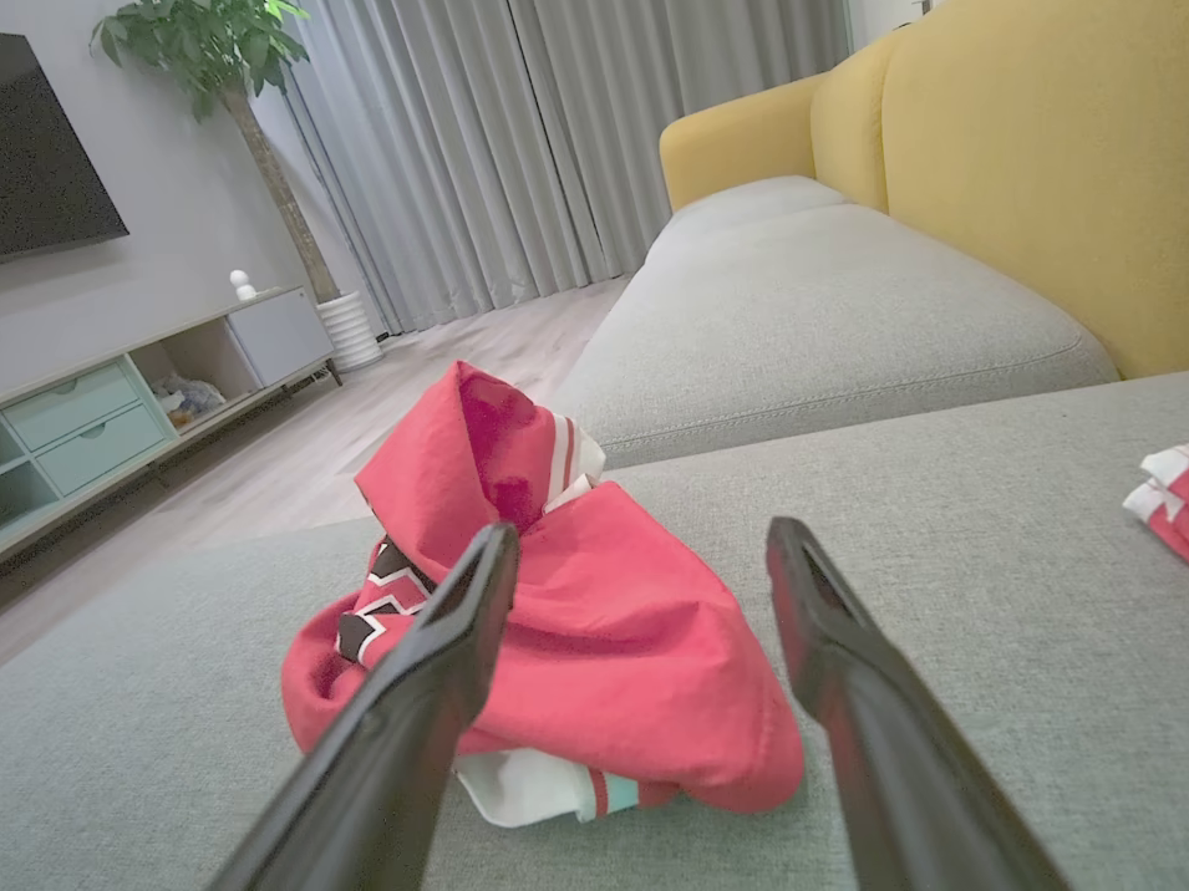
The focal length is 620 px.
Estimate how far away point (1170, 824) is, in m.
0.146
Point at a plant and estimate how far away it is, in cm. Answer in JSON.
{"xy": [214, 40], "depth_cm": 253.6}
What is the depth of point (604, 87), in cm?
310.3
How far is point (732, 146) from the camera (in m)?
2.422
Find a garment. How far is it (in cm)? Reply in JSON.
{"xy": [635, 714], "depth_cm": 16.8}
